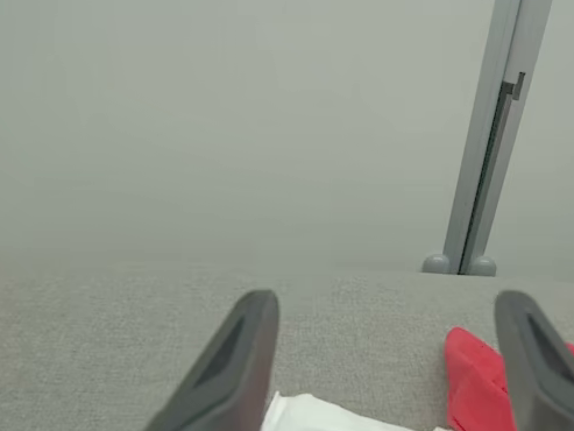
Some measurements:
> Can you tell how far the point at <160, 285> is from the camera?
45.7 cm
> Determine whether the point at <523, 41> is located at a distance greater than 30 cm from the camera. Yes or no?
yes
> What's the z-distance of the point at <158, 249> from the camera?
81.4 cm
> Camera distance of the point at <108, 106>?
73.9 cm
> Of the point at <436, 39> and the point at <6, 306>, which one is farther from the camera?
the point at <436, 39>
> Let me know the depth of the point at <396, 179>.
75.2 cm
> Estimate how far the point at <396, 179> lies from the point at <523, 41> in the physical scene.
23.3 cm
